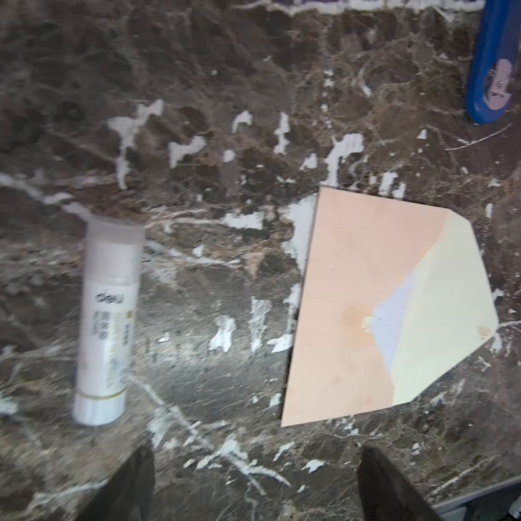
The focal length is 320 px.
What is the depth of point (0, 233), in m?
0.146
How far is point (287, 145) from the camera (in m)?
0.183
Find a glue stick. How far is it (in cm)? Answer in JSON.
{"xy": [108, 320], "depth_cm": 15.0}
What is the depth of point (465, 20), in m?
0.202
